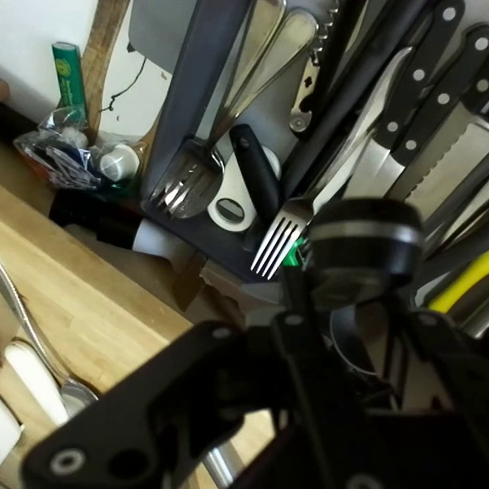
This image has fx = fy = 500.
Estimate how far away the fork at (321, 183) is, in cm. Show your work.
Actual size ~ 18.1 cm
Endpoints: (256, 272), (388, 94)
Size in pixels = sqrt((388 - 256)**2 + (272 - 94)**2) = 222 px
Distance from the camera = focal length * actual size / size in pixels = 500 * 18.1 / 222 = 40.8 cm
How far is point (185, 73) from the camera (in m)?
0.38
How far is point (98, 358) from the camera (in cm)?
38.7
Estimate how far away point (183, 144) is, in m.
0.44
